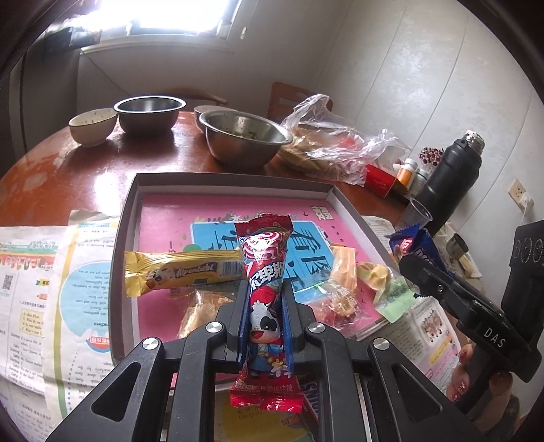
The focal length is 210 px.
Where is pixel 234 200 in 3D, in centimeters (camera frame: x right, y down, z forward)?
(-4.4, -4.3, 27.4)

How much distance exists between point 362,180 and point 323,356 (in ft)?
1.526

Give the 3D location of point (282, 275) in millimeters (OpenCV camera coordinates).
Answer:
(8, 24, 116)

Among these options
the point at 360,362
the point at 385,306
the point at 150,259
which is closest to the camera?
the point at 360,362

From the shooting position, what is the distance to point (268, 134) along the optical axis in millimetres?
400

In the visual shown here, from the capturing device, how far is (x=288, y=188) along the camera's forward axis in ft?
1.027

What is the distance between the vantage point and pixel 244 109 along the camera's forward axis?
118.8 cm

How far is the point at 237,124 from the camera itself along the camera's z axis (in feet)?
1.297

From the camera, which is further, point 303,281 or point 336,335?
point 303,281

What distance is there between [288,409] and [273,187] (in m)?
0.273

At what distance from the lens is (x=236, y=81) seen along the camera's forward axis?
3.381 ft

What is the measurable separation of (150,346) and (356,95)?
1338mm

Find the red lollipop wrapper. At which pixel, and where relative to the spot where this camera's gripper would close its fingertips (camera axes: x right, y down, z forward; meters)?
[265, 279], offset (-0.001, -0.010, -0.022)

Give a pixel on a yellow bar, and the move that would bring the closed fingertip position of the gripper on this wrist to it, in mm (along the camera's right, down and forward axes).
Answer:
(183, 270), offset (-65, -5, 22)

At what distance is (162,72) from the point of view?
0.802m

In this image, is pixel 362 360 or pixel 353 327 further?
pixel 353 327

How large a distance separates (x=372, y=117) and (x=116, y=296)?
4.007 ft

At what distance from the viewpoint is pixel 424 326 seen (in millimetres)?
232

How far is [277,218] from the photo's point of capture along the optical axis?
0.138 meters
